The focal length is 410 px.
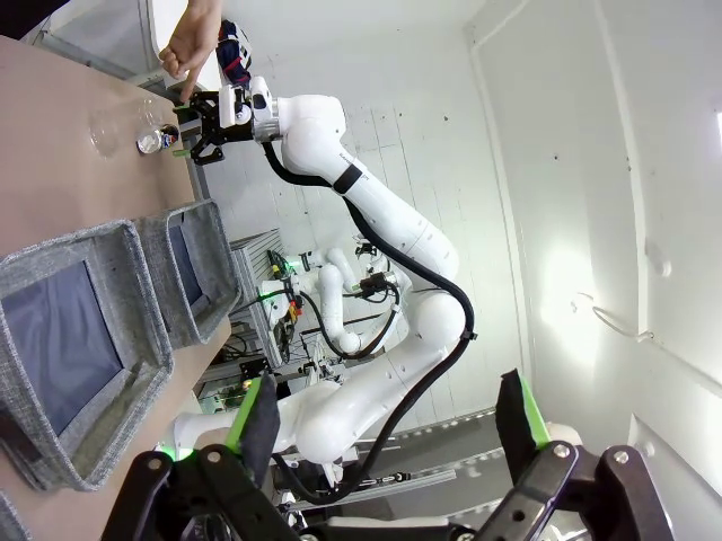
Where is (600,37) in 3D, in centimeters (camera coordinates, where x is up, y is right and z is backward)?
(124.5, 122.2, -161.2)

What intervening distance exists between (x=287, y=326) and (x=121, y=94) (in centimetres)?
169.7

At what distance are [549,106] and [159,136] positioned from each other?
2512 mm

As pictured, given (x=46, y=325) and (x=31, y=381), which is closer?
(x=31, y=381)

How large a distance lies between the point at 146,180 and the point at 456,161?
3202 mm

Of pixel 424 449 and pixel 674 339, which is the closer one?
pixel 674 339

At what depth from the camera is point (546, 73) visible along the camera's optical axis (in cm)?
226.2

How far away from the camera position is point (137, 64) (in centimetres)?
205.5

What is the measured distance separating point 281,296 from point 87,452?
1684 millimetres

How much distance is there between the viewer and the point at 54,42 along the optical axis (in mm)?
1351

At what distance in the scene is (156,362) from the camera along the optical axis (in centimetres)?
51.7

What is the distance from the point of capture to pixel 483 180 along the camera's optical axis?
11.693 feet

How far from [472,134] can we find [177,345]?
341.6 centimetres

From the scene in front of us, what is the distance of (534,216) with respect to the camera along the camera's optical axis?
313.2 centimetres

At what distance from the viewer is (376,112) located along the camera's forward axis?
11.039ft

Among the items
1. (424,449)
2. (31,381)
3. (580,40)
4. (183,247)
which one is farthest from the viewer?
(424,449)

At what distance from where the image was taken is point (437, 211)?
359.8 centimetres

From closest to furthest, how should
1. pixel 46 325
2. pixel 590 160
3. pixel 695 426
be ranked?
pixel 46 325 → pixel 695 426 → pixel 590 160

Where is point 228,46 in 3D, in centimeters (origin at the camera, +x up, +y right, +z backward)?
(126.1, -75.0, -190.4)

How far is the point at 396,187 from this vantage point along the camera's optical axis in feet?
11.557

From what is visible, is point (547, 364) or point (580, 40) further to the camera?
point (547, 364)

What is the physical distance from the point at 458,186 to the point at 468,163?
229 millimetres

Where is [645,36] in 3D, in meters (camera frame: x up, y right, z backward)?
(1.099, 1.281, -1.309)
